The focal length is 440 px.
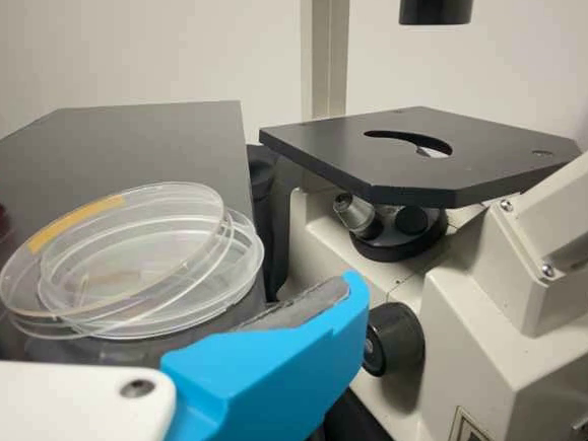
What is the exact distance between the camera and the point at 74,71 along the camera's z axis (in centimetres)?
83.6

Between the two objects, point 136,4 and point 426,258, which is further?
point 136,4

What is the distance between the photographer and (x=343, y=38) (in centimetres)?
40.5

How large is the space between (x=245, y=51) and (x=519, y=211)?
66.0 centimetres

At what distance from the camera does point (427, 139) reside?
1.111ft

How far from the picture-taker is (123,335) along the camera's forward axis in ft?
0.569

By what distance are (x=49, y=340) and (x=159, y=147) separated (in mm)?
269

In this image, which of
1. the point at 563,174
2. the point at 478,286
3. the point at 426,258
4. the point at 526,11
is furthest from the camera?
the point at 526,11

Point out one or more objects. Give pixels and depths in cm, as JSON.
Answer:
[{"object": "petri dish", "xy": [242, 263], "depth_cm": 21.1}]

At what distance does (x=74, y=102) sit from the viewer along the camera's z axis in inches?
33.91

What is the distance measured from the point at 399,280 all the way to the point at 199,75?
64.2cm

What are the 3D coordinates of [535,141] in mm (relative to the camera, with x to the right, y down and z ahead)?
(172, -56, 316)

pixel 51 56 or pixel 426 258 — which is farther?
pixel 51 56

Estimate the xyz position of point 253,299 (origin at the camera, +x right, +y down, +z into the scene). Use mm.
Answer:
(-18, 35, 195)

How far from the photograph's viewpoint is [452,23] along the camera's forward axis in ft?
0.918

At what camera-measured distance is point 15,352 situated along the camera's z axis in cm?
17.1

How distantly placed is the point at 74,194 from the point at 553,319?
31.4cm

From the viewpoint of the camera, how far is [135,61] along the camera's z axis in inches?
32.18
